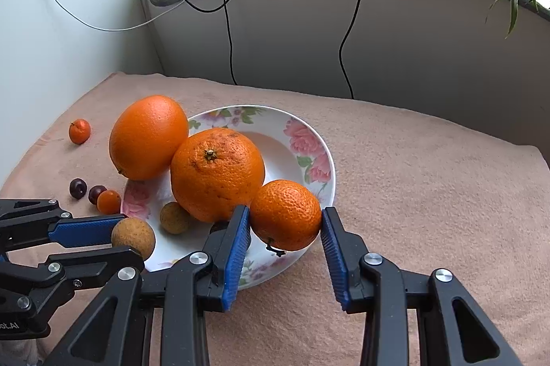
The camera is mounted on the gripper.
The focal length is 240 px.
The small oval orange fruit at (286,214): how wide?
=> 3.5 cm
